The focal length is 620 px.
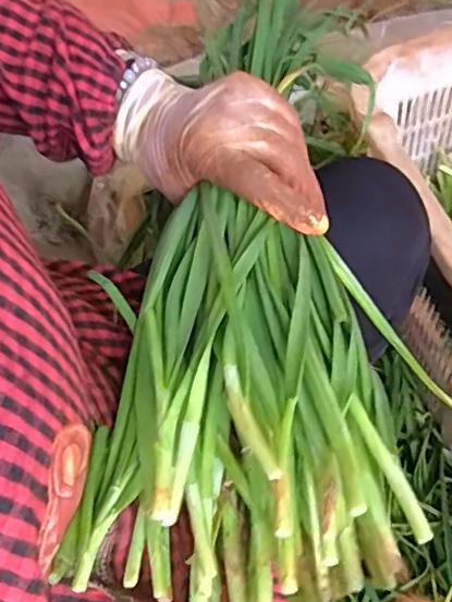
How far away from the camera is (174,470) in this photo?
24.4 centimetres

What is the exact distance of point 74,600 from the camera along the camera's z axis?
289 mm

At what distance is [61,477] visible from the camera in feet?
0.784

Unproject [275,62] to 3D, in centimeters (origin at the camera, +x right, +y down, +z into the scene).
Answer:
(3.6, -16.6, 45.7)

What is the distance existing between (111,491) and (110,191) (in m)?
0.700

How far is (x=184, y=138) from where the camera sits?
383mm

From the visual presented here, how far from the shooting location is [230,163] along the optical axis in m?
0.360

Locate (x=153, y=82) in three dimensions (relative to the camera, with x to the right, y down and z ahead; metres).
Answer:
(-0.047, -0.142, 0.430)

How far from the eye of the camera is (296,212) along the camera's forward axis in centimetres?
34.9

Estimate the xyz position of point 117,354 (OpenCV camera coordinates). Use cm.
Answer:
(-6.8, 3.5, 39.8)

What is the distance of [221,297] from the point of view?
0.289 meters

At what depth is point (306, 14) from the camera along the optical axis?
0.510 m

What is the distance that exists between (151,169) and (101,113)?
0.146 feet

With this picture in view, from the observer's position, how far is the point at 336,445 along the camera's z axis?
25.3cm

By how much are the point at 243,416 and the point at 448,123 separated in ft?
2.092
